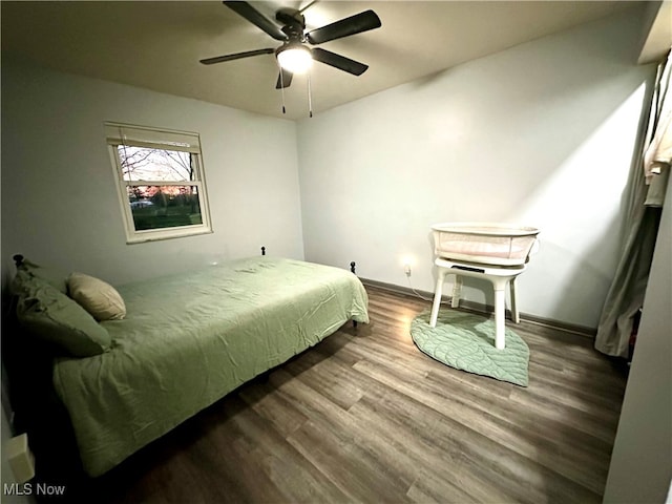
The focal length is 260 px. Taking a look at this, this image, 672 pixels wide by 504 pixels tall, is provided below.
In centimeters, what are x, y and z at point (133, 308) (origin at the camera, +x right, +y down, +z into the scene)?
(-143, 40, 182)

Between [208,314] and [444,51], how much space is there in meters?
2.89

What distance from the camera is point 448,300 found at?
9.96 feet

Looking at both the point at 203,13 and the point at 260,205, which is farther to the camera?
the point at 260,205

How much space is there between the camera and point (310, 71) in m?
2.52

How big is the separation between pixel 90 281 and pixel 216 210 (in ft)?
6.25

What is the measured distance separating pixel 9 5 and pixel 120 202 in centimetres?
154

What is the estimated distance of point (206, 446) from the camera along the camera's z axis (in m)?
1.40

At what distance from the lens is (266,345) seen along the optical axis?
170 cm

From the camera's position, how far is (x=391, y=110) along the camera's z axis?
308 centimetres

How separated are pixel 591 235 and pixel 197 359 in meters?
3.05

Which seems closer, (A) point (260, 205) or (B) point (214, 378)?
(B) point (214, 378)

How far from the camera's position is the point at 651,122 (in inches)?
67.4

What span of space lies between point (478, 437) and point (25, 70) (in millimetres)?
4237

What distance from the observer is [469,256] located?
210 cm

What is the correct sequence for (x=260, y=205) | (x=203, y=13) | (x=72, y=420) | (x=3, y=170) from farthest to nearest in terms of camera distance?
(x=260, y=205), (x=3, y=170), (x=203, y=13), (x=72, y=420)

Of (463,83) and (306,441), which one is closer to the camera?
(306,441)

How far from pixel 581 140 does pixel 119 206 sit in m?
4.31

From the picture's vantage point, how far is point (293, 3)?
5.43 ft

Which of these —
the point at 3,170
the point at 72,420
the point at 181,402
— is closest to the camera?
the point at 72,420

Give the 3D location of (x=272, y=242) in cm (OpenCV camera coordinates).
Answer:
(-102, -16, 413)

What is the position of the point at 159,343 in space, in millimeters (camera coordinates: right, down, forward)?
(-911, 473, 1326)

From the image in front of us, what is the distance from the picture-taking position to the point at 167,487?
1.20 m
